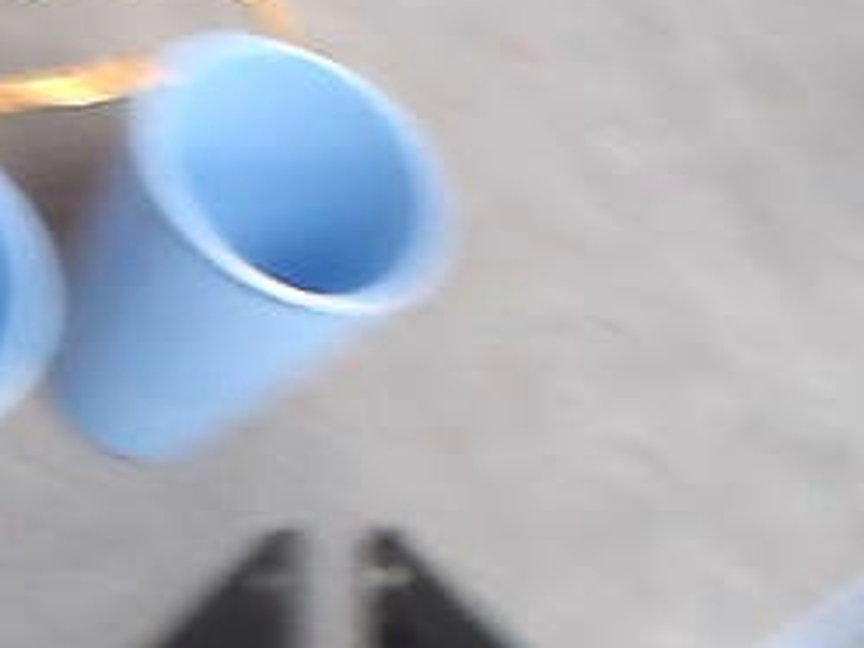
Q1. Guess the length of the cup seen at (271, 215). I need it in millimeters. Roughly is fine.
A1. 117

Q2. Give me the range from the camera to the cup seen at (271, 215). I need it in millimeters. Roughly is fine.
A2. 455

